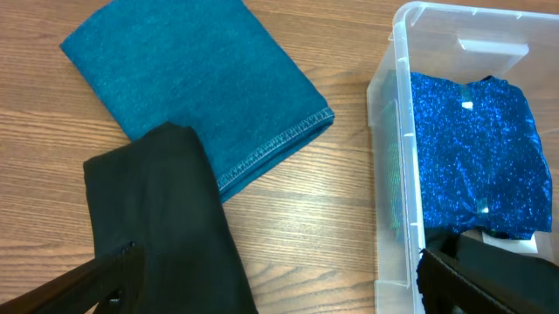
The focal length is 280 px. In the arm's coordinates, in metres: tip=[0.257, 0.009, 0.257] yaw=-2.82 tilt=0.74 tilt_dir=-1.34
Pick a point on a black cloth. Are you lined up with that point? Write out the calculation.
Black cloth: pixel (155, 208)
Spot straight below the gripper: (261, 245)
Gap right in the picture: about -0.109 m
Gap up in the picture: about 0.035 m
Picture right, in the arm's axes = (cos(yaw), sin(yaw)) = (cos(-2.82), sin(-2.82)) = (-0.949, -0.316)
Picture up, in the arm's axes = (-sin(yaw), cos(yaw)) = (0.316, -0.949)
Move = gap right * picture right + gap up * picture up = -0.109 * (-0.949, -0.316) + 0.035 * (0.316, -0.949) = (0.115, 0.001) m
Goal = tip + move = (0.257, 0.009) + (0.115, 0.001) = (0.372, 0.010) m
Distance to move = sqrt(0.115^2 + 0.001^2) = 0.115 m
Lined up (within 0.02 m)? 0.115 >= 0.02, so no
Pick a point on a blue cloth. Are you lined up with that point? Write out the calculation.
Blue cloth: pixel (181, 62)
Spot straight below the gripper: (261, 245)
Gap right in the picture: about -0.108 m
Gap up in the picture: about 0.218 m
Picture right, in the arm's axes = (cos(yaw), sin(yaw)) = (cos(-2.82), sin(-2.82)) = (-0.949, -0.316)
Picture up, in the arm's axes = (-sin(yaw), cos(yaw)) = (0.316, -0.949)
Move = gap right * picture right + gap up * picture up = -0.108 * (-0.949, -0.316) + 0.218 * (0.316, -0.949) = (0.171, -0.173) m
Goal = tip + move = (0.257, 0.009) + (0.171, -0.173) = (0.428, -0.164) m
Distance to move = sqrt(0.171^2 + (-0.173)^2) = 0.243 m
Lined up (within 0.02 m)? 0.243 >= 0.02, so no
